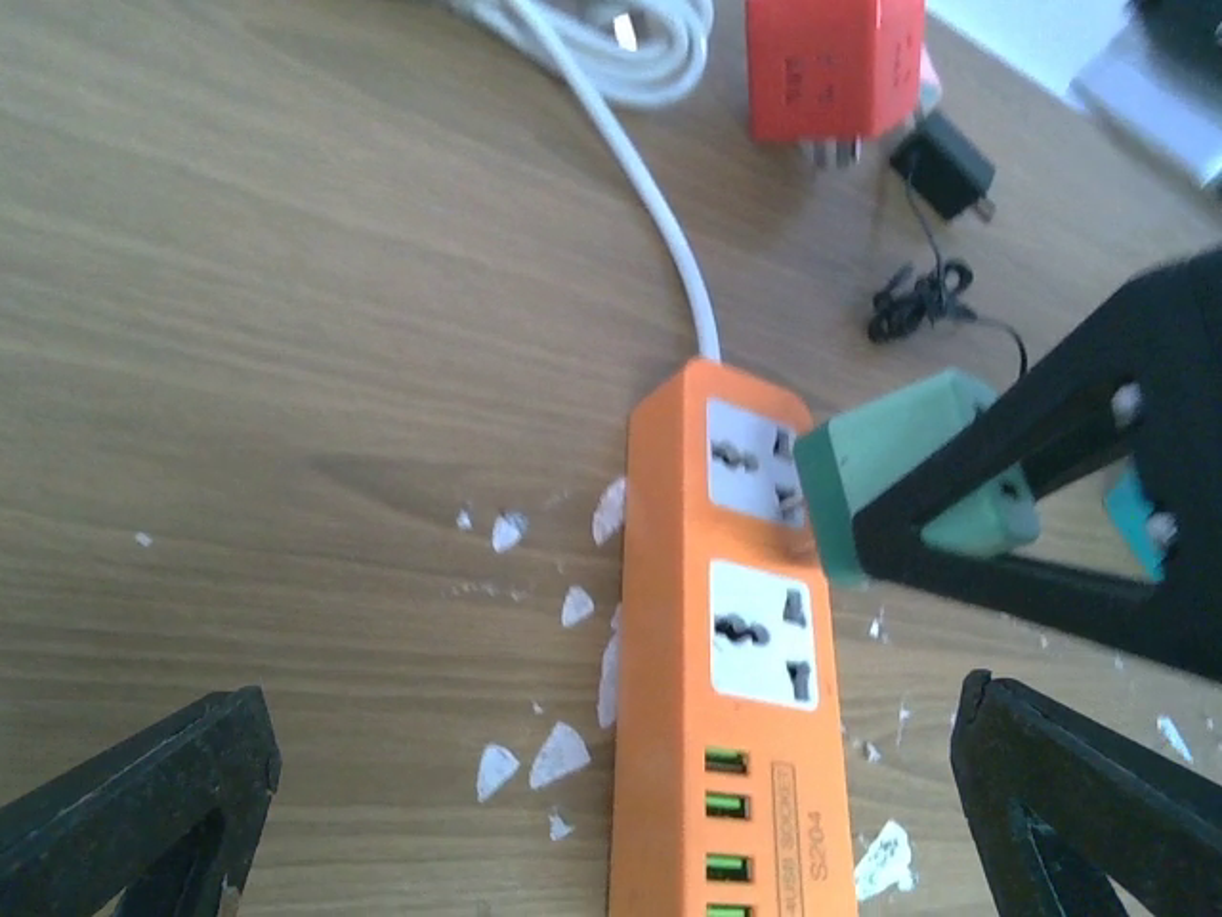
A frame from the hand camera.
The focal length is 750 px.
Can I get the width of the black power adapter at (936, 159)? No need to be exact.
4 cm.
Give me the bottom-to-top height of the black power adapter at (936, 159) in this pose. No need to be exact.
3 cm.
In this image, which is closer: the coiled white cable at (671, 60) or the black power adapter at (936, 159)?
The coiled white cable.
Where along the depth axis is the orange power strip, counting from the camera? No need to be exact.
17 cm.
